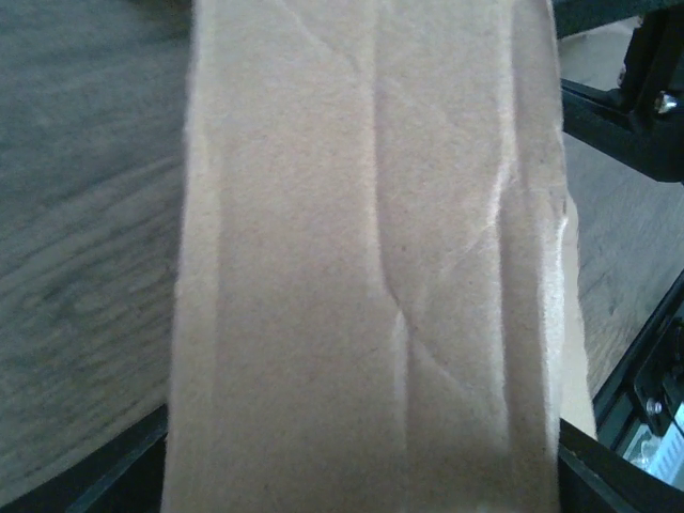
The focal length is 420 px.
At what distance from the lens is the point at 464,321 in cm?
6.9

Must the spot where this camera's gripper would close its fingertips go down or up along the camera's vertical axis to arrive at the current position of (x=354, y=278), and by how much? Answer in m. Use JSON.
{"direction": "up", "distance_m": 0.032}

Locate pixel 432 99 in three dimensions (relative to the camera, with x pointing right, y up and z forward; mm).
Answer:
(15, 28, 74)

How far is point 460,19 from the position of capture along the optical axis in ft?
0.252

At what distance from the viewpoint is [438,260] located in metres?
0.070

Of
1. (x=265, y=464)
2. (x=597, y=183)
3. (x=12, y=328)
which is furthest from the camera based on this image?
(x=597, y=183)

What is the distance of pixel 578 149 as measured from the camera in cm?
42.1

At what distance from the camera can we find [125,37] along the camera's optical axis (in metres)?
0.230

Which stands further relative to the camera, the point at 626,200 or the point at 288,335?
the point at 626,200

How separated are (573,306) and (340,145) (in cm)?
37.8

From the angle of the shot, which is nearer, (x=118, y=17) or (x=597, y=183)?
(x=118, y=17)

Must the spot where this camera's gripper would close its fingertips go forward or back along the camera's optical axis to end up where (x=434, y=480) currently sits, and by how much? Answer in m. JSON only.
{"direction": "back", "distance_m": 0.030}

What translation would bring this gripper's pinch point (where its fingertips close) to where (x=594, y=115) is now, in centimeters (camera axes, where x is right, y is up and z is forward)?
(8.2, 8.2, 4.2)

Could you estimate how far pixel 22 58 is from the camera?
206 mm

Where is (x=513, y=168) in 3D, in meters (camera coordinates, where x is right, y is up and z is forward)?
(0.029, 0.016, 0.073)

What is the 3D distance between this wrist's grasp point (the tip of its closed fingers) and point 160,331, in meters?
0.157

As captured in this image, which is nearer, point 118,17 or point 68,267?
point 68,267

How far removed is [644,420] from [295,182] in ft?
1.562

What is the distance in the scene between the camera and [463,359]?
6.8 centimetres

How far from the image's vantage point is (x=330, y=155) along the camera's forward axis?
0.071 metres

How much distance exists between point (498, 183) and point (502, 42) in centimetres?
2.8

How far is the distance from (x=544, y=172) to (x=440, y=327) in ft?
0.107

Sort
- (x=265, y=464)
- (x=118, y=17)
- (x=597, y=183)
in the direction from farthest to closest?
(x=597, y=183) → (x=118, y=17) → (x=265, y=464)

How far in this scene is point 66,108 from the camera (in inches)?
8.32

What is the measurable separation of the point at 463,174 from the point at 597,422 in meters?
0.403

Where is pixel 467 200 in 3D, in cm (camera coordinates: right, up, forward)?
(2.1, 1.0, 7.2)
